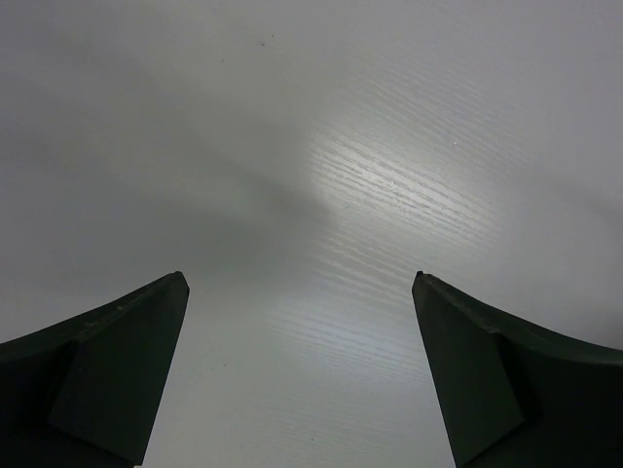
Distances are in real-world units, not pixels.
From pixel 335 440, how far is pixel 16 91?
0.270 metres

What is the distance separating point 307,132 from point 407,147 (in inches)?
2.24

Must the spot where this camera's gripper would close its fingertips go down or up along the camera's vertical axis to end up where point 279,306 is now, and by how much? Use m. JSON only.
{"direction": "down", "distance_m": 0.024}

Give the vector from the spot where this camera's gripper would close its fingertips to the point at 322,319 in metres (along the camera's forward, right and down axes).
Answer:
(0.083, 0.011, 0.033)

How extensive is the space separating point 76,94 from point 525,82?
0.769 feet

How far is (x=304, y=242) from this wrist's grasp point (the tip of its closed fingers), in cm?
6.9

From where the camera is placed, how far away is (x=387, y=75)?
0.655 ft

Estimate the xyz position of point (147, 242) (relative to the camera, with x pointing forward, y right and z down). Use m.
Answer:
(0.202, -0.089, 0.004)

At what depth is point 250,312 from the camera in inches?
8.79

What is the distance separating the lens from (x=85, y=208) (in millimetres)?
193

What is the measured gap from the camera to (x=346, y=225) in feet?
0.716

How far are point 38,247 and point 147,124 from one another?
85 millimetres

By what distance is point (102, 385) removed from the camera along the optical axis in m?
0.091

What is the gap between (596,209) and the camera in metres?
0.243

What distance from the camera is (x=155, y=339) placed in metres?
0.120

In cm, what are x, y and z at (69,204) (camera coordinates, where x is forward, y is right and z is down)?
(19.1, -12.4, -1.5)

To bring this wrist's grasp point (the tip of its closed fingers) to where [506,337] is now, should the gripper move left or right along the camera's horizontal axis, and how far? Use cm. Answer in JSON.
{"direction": "right", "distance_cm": 4.8}

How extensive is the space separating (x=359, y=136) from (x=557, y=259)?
0.518 ft

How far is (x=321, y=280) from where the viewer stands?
0.738 ft

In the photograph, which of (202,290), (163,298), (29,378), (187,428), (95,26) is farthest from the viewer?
(187,428)

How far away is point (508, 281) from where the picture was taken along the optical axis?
0.810ft

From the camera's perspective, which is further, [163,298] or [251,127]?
[251,127]

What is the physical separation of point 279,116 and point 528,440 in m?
0.170

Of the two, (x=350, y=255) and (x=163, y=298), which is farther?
(x=350, y=255)

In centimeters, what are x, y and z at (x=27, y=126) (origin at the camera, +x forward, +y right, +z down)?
(17.9, -13.6, -5.1)

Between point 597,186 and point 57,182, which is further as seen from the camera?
point 597,186

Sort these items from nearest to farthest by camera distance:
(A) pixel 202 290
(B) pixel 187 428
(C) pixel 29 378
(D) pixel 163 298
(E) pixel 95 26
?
(C) pixel 29 378, (D) pixel 163 298, (E) pixel 95 26, (A) pixel 202 290, (B) pixel 187 428
